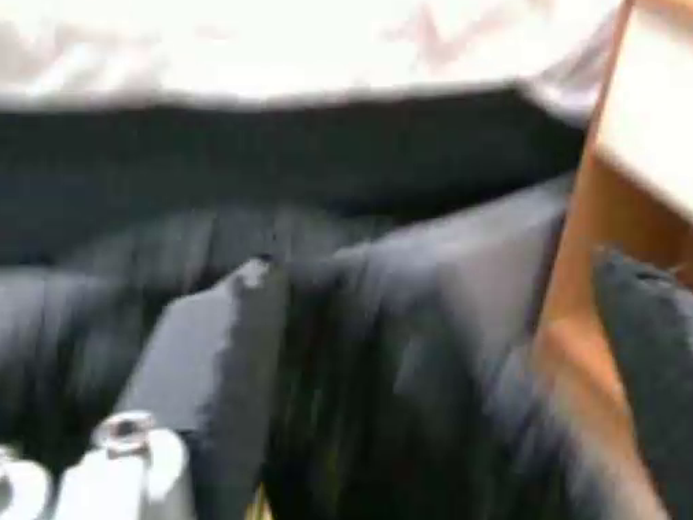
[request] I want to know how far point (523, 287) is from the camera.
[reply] 907 millimeters
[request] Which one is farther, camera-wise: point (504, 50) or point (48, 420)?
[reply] point (504, 50)
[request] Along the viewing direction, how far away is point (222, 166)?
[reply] 638 millimeters
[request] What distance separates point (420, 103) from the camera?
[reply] 732 millimeters
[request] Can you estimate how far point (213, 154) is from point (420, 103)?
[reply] 235 millimeters
